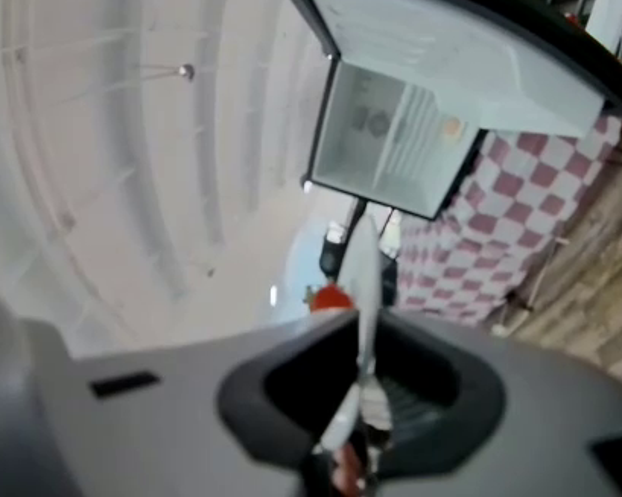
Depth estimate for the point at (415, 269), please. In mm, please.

Roughly 830mm.

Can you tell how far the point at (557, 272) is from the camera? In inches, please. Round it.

Roughly 29in.

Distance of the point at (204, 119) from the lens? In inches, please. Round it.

Roughly 122in.

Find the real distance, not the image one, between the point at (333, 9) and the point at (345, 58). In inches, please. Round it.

Roughly 9in.

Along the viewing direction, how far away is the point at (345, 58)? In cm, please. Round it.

Roughly 40cm.

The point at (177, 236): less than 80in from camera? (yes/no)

No.

